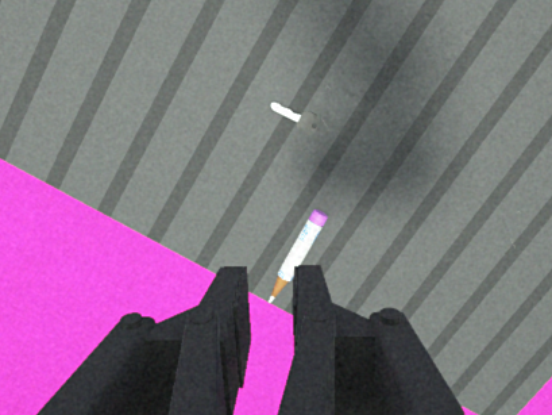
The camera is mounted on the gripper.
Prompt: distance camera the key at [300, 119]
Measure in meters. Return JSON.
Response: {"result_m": 0.397}

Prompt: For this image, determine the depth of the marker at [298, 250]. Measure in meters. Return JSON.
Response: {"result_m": 0.423}

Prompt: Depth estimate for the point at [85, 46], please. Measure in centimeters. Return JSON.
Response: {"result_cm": 38.7}

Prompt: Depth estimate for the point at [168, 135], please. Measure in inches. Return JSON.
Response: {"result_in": 16.1}

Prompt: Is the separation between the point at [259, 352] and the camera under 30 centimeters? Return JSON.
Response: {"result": false}

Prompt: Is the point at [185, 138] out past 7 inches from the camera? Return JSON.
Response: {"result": true}

